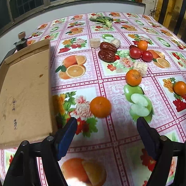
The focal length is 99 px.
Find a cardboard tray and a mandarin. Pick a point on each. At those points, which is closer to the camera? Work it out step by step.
Cardboard tray: at (24, 89), depth ≈ 17.1 cm
Mandarin: at (101, 106), depth ≈ 14.3 cm
Compare the depths: 14.3 < 17.1
Closer to the camera: mandarin
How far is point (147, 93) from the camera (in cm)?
18.6
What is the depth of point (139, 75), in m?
0.18
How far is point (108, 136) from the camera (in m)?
0.14
